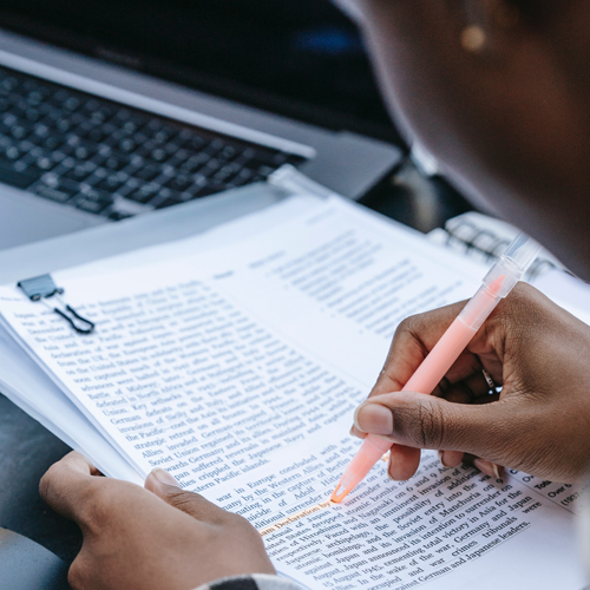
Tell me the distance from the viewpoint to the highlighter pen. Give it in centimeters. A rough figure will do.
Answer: approx. 40 centimeters
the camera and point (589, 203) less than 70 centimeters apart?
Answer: yes
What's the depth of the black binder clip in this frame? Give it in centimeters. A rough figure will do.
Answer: approx. 44 centimeters
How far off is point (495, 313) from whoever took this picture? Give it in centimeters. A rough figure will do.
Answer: approx. 41 centimeters
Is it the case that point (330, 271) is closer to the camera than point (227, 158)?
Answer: yes
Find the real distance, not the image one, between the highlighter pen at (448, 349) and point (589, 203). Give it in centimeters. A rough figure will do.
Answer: approx. 11 centimeters
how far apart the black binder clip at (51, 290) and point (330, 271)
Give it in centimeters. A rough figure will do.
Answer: approx. 14 centimeters
